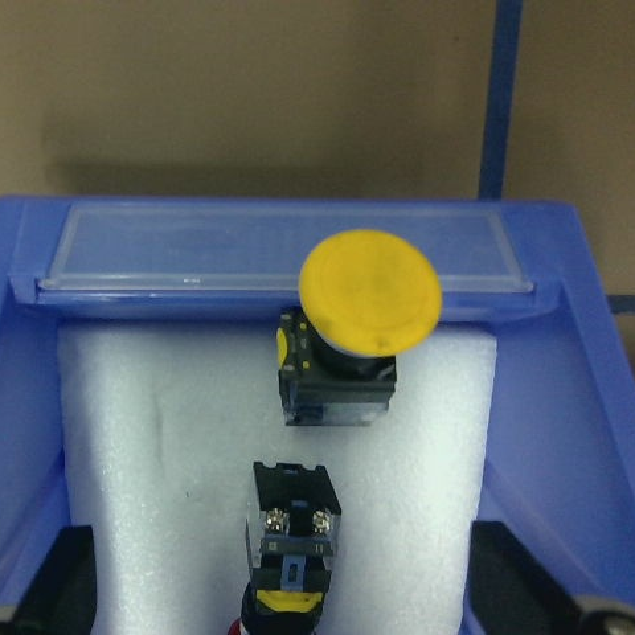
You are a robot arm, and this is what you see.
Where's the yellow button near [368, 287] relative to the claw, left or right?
Right.
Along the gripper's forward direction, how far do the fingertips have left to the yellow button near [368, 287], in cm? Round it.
Still 1 centimeter.
